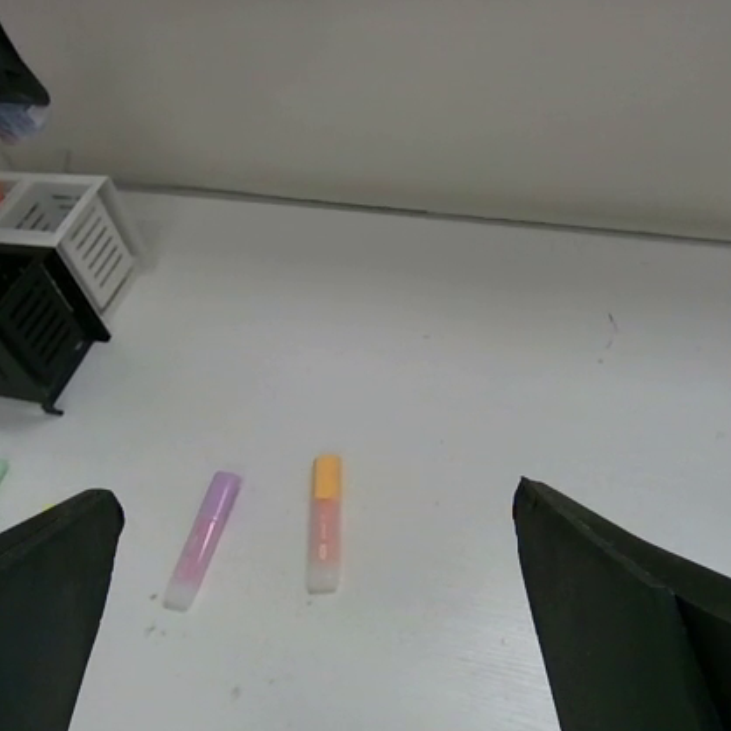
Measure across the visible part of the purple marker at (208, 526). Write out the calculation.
Actual size ≈ 12.2 cm
Edge pixels: (174, 609), (230, 473)
Size in the image = √((230 − 174)² + (609 − 473)²) = 147 px
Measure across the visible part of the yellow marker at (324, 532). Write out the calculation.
Actual size ≈ 11.6 cm
Edge pixels: (323, 592), (326, 455)
Size in the image = √((326 − 323)² + (592 − 455)²) = 137 px
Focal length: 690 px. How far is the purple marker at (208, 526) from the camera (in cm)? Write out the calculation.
Depth = focal length × actual size / size in the image = 690 × 12.2 / 147 = 57.3 cm
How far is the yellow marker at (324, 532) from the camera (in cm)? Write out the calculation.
Depth = focal length × actual size / size in the image = 690 × 11.6 / 137 = 58.4 cm
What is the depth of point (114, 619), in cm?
54.9
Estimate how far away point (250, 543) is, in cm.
57.0
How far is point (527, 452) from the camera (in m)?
0.577
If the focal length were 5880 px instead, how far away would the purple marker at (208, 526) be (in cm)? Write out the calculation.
Depth = focal length × actual size / size in the image = 5880 × 12.2 / 147 = 488.0 cm
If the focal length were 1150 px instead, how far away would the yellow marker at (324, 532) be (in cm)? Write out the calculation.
Depth = focal length × actual size / size in the image = 1150 × 11.6 / 137 = 97.4 cm
